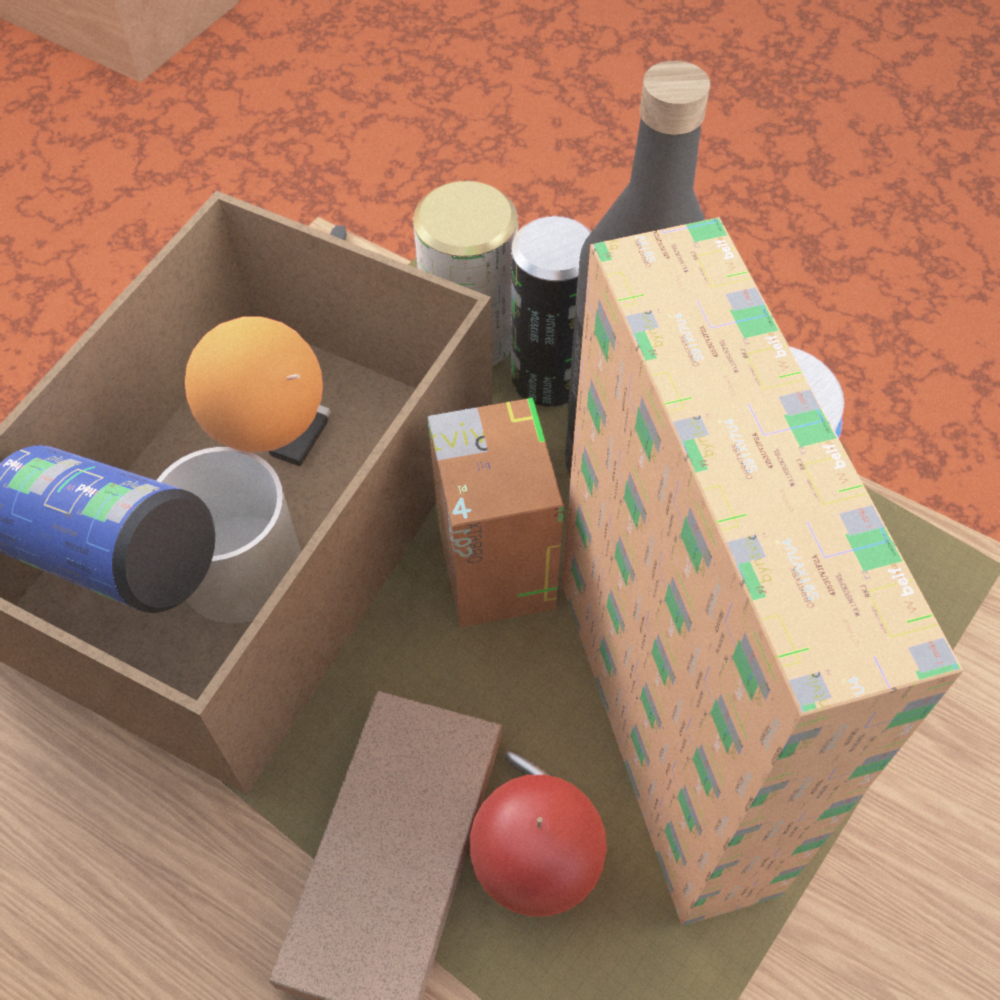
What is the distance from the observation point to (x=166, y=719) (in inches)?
23.62

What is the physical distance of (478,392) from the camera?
0.749 meters

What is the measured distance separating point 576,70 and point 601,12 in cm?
20.6

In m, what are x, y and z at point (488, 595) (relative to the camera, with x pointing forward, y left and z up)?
(0.683, 0.007, -0.056)

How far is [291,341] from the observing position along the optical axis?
25.94 inches

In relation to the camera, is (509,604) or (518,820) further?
(509,604)

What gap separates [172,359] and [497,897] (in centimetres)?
40.8

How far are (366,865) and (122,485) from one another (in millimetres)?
237

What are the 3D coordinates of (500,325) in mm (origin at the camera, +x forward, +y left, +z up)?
(786, 0, 118)

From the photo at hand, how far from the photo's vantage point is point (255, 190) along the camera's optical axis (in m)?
2.245

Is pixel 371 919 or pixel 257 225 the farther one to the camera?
pixel 257 225

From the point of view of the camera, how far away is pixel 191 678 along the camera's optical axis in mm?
692

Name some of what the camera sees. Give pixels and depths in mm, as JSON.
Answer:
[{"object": "box", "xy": [497, 511], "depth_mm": 614}]

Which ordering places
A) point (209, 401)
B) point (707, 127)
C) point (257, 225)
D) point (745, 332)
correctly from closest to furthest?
point (745, 332) < point (209, 401) < point (257, 225) < point (707, 127)

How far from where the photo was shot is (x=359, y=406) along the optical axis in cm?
80.0

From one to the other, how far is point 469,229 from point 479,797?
1.130ft

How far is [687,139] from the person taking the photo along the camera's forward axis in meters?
0.537

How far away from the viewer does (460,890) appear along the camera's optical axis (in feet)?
2.059
